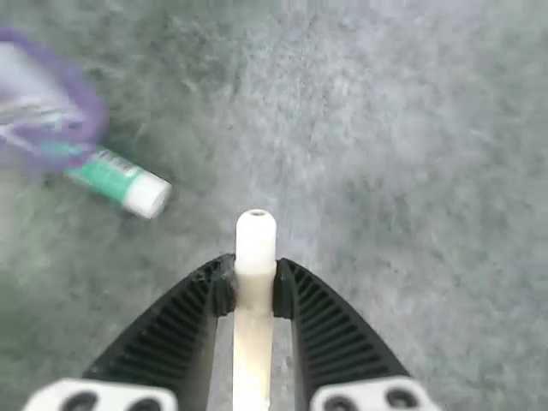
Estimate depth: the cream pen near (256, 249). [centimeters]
11.8

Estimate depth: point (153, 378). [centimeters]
7.9

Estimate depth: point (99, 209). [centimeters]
20.3

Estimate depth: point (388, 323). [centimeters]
21.0

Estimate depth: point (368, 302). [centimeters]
20.9

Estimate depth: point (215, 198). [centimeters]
20.4

